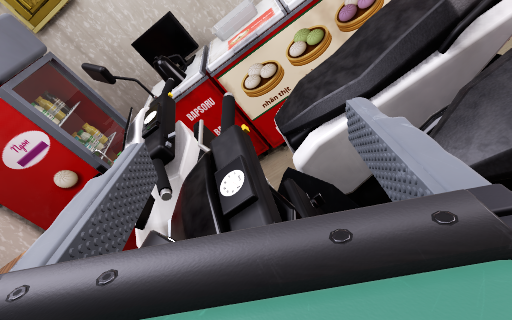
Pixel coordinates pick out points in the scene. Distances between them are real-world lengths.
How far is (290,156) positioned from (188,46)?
104.5cm

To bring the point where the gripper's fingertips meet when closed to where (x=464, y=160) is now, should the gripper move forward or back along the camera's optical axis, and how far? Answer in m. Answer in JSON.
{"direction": "forward", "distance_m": 0.470}

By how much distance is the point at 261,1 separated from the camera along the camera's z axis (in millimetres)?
2304

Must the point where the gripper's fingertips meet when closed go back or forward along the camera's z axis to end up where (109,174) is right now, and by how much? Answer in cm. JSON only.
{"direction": "back", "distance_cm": 3.6}

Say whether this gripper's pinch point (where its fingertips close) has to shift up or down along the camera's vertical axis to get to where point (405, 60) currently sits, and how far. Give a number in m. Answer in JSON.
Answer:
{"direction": "up", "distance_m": 0.275}

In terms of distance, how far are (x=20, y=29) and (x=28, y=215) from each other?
3.414ft

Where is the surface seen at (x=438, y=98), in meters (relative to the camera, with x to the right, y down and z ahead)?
(0.560, -0.189, 1.022)

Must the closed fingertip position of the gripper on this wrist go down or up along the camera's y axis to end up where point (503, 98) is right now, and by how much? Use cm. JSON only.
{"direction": "up", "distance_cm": 11.0}

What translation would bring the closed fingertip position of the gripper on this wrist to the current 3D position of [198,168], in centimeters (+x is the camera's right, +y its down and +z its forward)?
(-11.1, 2.8, 48.5)

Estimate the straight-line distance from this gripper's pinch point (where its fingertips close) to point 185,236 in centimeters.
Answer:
44.6

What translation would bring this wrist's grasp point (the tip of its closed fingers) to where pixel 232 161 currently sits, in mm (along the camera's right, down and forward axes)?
(-40, 13, 446)

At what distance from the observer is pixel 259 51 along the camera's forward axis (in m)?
1.99

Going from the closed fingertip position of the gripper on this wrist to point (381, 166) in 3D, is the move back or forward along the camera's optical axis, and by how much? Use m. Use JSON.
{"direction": "back", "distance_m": 0.053}

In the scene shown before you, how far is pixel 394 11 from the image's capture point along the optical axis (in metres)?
1.03

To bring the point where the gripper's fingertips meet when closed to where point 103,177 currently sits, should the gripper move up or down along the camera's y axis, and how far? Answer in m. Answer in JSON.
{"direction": "down", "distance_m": 0.018}

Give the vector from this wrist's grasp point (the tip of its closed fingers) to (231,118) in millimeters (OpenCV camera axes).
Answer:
(-55, -90, 621)

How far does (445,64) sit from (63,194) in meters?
1.93

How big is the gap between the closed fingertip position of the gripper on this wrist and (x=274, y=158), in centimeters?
226.7

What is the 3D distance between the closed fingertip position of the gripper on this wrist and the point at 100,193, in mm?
80

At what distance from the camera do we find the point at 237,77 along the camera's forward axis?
207.1 centimetres
